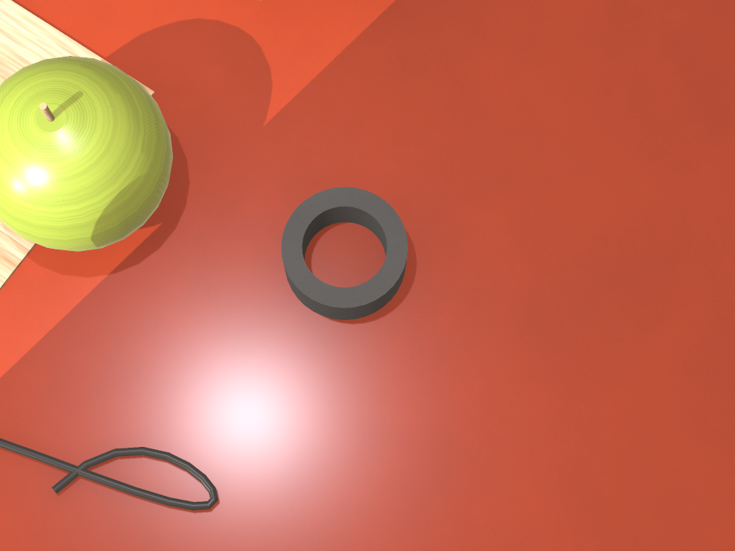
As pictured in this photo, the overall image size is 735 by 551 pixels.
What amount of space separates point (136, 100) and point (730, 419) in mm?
250

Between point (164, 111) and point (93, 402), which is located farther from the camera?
point (164, 111)

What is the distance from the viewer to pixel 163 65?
1.544 ft

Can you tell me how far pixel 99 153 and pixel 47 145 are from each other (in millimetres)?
17

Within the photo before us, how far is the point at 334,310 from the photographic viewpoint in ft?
1.405

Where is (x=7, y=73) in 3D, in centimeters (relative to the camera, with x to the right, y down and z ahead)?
(-14.7, -8.3, 46.8)

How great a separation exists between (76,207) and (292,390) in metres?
0.106

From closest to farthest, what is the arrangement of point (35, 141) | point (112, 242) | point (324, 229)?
point (35, 141) < point (112, 242) < point (324, 229)

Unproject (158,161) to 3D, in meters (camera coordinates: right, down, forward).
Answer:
(-0.075, -0.041, 0.411)

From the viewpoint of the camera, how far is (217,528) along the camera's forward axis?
42.0 centimetres

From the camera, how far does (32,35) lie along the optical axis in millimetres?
473

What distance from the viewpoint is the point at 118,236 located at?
0.417m

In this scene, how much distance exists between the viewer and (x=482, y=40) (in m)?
0.475

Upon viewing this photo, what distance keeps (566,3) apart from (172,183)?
0.180 m

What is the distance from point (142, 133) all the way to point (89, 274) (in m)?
0.072

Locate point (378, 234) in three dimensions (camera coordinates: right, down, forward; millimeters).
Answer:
(4, -16, 446)

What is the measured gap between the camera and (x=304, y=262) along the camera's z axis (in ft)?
1.405

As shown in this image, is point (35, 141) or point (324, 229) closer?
point (35, 141)

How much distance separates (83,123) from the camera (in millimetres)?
392

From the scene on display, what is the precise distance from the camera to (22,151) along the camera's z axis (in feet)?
1.279

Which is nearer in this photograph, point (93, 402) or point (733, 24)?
point (93, 402)

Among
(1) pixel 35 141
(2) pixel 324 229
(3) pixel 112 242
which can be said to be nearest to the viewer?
(1) pixel 35 141

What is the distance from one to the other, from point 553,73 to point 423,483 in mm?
176
